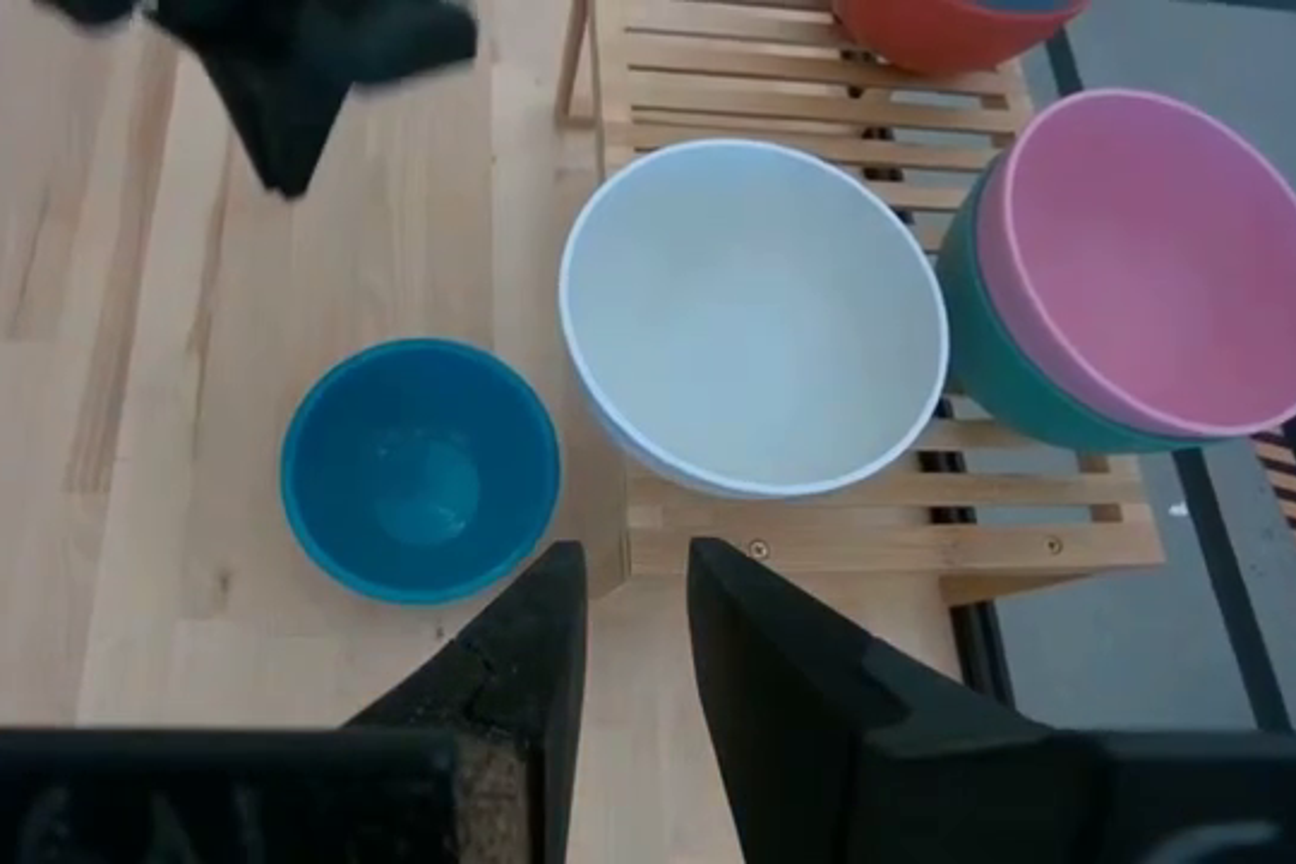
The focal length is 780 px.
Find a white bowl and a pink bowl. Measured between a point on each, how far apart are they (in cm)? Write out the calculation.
White bowl: at (754, 322), depth ≈ 34.2 cm
Pink bowl: at (1148, 243), depth ≈ 34.7 cm
Offset across the image ≈ 18.3 cm
Depth offset = 34.7 - 34.2 = 0.5 cm
Distance = √(offset across the image² + depth offset²) = √(18.3² + 0.5²) = 18.3 cm
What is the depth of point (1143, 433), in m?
0.288
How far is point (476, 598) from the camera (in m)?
0.475
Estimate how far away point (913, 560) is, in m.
0.343
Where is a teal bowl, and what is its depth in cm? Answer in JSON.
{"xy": [1011, 387], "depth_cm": 31.0}
